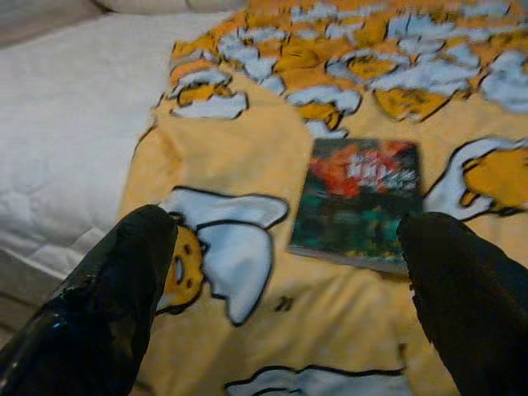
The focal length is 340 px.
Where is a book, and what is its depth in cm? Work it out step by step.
Position in the image: (361, 183)
Opposite edges: (303, 187), (420, 212)
Size in the image = √((420 - 303)² + (212 - 187)²) = 120 px
Actual size ≈ 13.1 cm
Depth = focal length × actual size / size in the image = 340 × 13.1 / 120 = 37.1 cm
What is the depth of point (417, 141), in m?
0.46
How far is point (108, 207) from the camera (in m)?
0.46
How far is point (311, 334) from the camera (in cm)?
33.0
